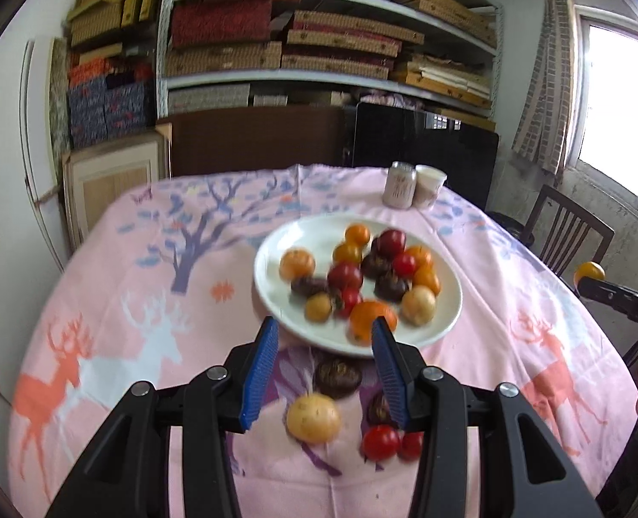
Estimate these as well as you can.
Can you tell how far point (514, 258) is from the camera?
(1) 24.2 cm
(2) 40.8 cm
(3) 68.8 cm
(4) 14.3 cm
Answer:
(2) 40.8 cm
Give the depth of point (354, 194) relative to the camera.
(1) 27.3 cm
(2) 57.9 cm
Answer:
(2) 57.9 cm
in the picture how much farther away point (467, 177) is than point (238, 303)
(1) 407.0 cm
(2) 105.9 cm
(3) 207.6 cm
(4) 797.7 cm
Answer:
(2) 105.9 cm
Please tell me whether point (242, 414) or point (357, 106) is farther from the camera.
(1) point (357, 106)
(2) point (242, 414)
Answer:
(1) point (357, 106)
Quick sanity check: point (356, 115) more than 65 cm out from the camera?
(1) Yes
(2) No
Answer:
(1) Yes
